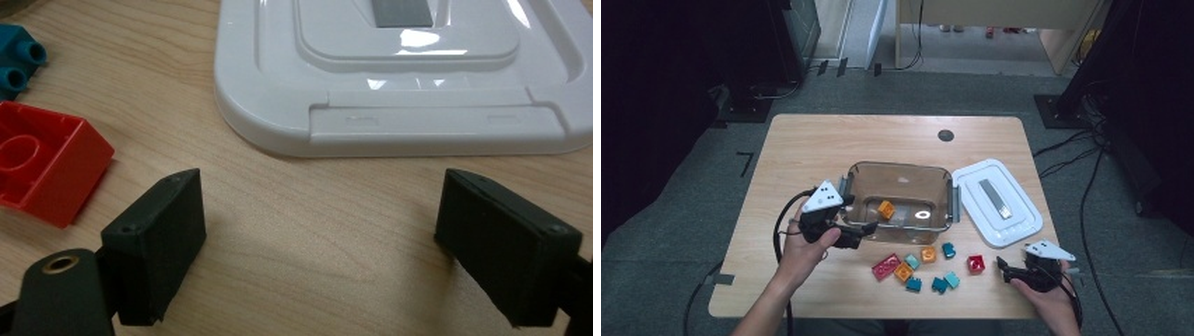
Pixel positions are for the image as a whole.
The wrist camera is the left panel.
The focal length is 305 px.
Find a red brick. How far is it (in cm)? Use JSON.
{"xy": [48, 171], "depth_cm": 8.6}
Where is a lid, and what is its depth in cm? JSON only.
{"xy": [399, 84], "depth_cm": 12.7}
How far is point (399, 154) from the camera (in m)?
0.114
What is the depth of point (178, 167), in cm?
11.3
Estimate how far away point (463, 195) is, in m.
0.078
